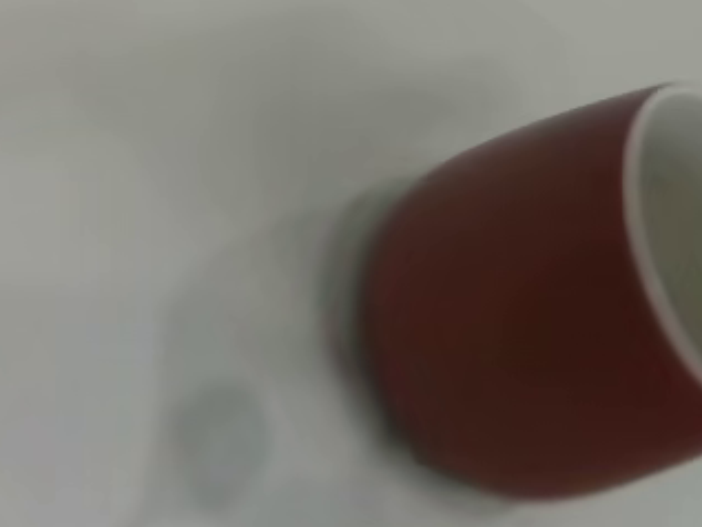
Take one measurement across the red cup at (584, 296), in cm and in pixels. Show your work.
Actual size ≈ 8.5 cm
Endpoints: (528, 127), (644, 474)
Apparent size = √((644 - 528)² + (474 - 127)²) = 366 px
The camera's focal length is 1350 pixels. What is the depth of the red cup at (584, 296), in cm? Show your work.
Distance from the camera = focal length × actual size / apparent size = 1350 × 8.5 / 366 = 31.4 cm
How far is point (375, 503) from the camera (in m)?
0.33
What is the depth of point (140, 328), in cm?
29.1
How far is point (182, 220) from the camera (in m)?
0.30
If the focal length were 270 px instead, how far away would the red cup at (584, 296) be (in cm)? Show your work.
Distance from the camera = focal length × actual size / apparent size = 270 × 8.5 / 366 = 6.3 cm
